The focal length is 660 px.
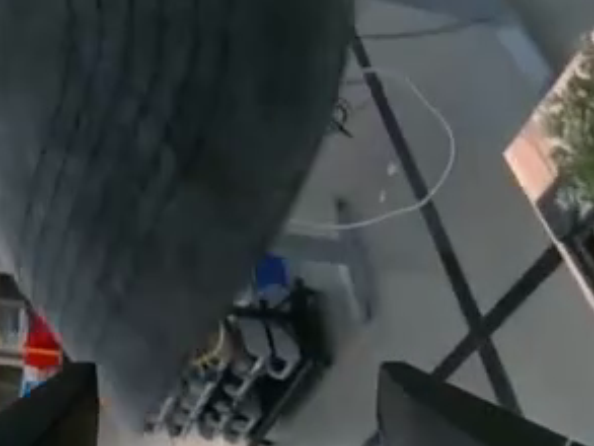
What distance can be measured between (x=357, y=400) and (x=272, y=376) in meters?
0.544

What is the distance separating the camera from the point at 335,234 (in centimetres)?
337.1

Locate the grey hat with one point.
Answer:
(116, 136)

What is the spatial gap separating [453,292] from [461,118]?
670 mm

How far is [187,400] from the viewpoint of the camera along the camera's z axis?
11.259ft

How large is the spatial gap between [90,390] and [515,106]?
2439mm

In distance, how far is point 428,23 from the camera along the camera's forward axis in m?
2.952

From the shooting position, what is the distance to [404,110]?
3095 mm

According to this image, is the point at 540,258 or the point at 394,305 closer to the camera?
the point at 540,258

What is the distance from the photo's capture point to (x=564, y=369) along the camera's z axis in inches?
76.20

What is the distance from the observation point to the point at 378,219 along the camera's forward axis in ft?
10.185

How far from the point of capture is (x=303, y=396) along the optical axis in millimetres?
3533

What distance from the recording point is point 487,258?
2.343 meters

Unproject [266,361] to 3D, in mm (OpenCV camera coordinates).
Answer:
(-157, 695, 3257)

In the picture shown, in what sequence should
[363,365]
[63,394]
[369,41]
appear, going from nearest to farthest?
1. [63,394]
2. [363,365]
3. [369,41]

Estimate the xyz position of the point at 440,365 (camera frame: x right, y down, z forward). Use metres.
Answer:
(0.507, 0.519, 2.445)

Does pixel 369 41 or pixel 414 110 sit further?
pixel 369 41

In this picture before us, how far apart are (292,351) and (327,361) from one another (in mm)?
180
